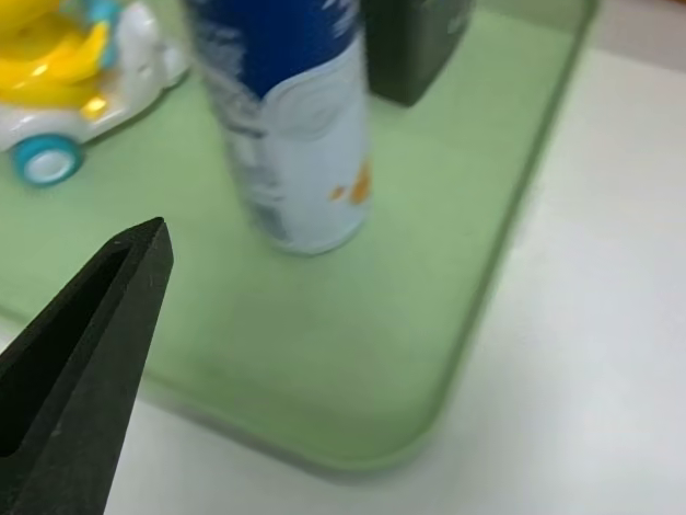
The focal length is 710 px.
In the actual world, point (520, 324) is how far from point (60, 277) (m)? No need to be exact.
0.18 metres.
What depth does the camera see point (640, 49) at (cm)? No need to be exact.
33 centimetres.
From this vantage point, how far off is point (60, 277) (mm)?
284 millimetres.
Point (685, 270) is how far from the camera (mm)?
273 millimetres.
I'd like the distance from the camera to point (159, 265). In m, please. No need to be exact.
0.12 metres.
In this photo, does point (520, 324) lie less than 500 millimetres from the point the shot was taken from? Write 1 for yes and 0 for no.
1
